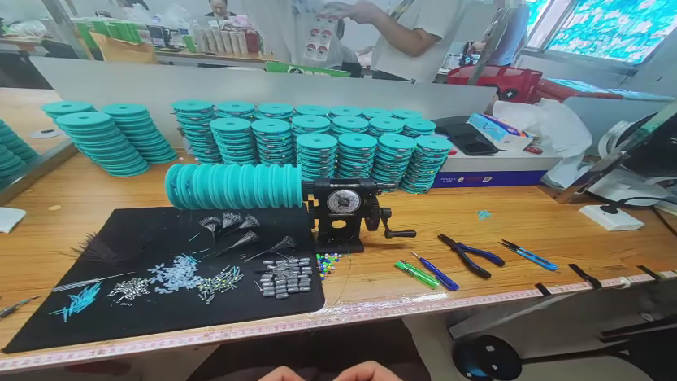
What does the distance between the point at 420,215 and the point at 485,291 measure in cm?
22.6

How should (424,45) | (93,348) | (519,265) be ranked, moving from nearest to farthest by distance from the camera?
(93,348), (519,265), (424,45)

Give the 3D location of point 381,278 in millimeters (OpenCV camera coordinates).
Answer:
(71, 190, 394)

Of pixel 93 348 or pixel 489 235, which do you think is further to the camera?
pixel 489 235

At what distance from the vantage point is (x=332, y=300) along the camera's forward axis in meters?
0.356

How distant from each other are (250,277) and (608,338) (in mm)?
1707

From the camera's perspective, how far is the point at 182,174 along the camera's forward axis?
32.1 cm

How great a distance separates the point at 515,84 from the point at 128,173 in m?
1.309

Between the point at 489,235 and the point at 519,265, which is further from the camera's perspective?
the point at 489,235

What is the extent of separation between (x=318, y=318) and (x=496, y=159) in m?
0.607

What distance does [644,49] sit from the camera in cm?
171.3

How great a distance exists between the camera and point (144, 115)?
58.5 cm

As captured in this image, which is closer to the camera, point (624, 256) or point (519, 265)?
point (519, 265)

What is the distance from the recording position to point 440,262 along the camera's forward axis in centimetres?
43.5

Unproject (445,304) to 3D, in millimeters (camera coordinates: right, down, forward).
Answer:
(163, 230, 362)

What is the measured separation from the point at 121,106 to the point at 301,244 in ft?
1.796

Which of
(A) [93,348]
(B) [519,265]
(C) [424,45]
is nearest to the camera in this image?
(A) [93,348]

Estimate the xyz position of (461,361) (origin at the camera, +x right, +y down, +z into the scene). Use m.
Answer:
(0.473, 0.868, 0.879)

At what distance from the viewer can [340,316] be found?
0.335 metres

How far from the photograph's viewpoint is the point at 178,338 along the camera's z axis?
0.301m

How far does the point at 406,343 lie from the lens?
48.3 centimetres

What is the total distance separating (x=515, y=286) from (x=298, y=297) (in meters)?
0.359

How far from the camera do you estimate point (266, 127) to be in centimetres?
55.3
